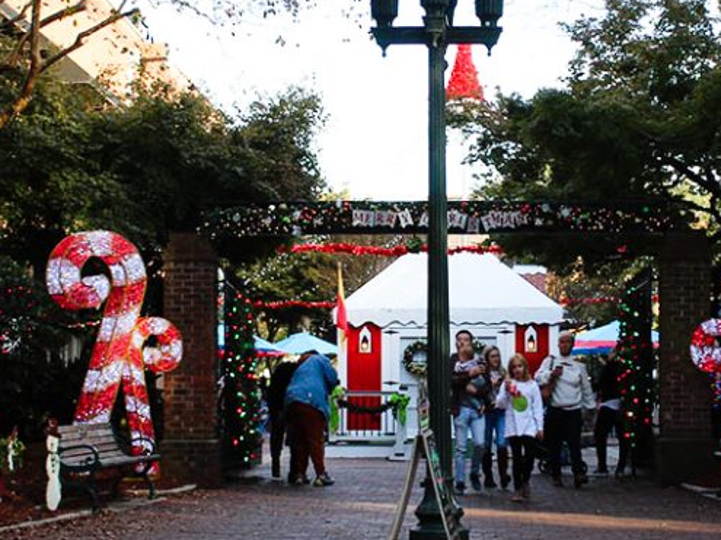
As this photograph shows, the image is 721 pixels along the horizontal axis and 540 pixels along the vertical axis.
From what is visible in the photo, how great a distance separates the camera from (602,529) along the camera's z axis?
41.0ft

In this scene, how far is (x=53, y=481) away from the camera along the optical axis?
13239mm

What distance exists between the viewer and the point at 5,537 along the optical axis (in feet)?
37.4

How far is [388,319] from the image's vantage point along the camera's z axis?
80.4 ft

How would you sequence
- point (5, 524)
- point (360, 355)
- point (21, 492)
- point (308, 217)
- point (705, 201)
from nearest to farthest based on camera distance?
point (5, 524)
point (21, 492)
point (308, 217)
point (360, 355)
point (705, 201)

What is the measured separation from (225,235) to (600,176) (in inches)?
247

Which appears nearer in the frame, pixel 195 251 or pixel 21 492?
pixel 21 492

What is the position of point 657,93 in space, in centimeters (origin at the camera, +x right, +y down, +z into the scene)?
(464, -275, 2121)

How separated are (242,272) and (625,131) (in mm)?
16501

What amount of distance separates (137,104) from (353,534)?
39.4ft

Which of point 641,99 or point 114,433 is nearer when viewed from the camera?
point 114,433

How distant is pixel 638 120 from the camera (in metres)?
19.6

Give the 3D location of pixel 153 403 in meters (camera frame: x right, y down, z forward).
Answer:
(-3.07, 1.99, 20.34)

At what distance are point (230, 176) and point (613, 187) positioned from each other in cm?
602

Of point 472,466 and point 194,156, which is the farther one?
point 194,156

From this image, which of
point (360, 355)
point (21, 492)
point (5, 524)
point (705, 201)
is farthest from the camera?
point (705, 201)

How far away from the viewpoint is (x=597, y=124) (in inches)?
771

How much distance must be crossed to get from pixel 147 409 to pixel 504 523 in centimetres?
526

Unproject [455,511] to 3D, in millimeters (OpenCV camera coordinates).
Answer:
(699, 1782, 10090)

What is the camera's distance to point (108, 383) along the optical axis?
52.6ft

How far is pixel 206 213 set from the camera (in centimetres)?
1758

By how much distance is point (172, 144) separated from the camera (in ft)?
70.8

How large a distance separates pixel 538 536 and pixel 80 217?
431 inches
